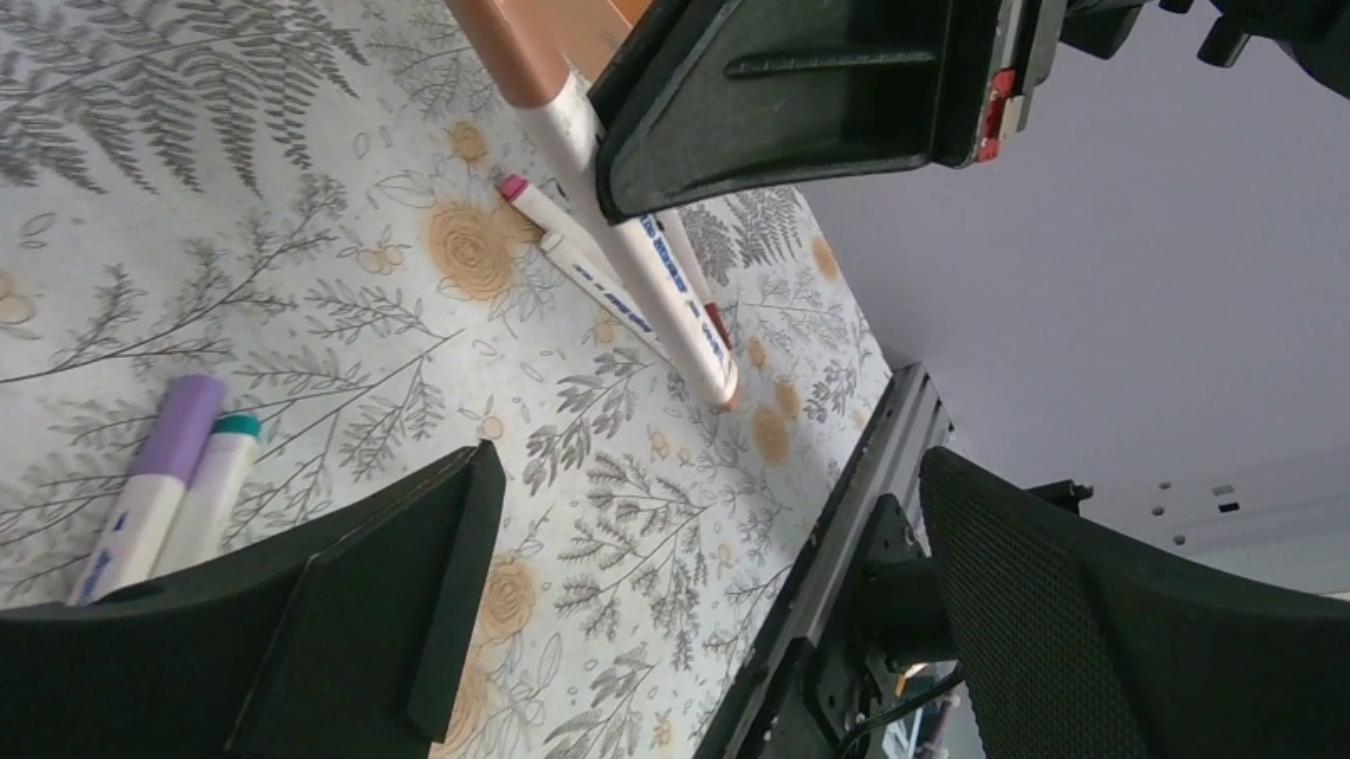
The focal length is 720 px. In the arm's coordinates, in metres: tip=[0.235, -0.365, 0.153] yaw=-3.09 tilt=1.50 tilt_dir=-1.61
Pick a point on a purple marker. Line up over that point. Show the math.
Purple marker: at (160, 472)
Where the gripper would land: (350, 579)
Offset right in the picture ≈ -0.061 m
Offset up in the picture ≈ 0.011 m
Picture right, in the arm's axes = (cos(yaw), sin(yaw)) = (cos(-3.09), sin(-3.09)) = (-0.999, -0.052)
Picture up, in the arm's axes = (-sin(yaw), cos(yaw)) = (0.052, -0.999)
Move = offset right · picture right + offset up · picture up = -0.061 · (-0.999, -0.052) + 0.011 · (0.052, -0.999) = (0.062, -0.008) m
Target = tip + move = (0.235, -0.365) + (0.062, -0.008) = (0.297, -0.373) m
Distance to move = √(0.062² + (-0.008)²) = 0.063 m
Lined up before moving (within 0.02 m)? 0.063 ≥ 0.02, so no
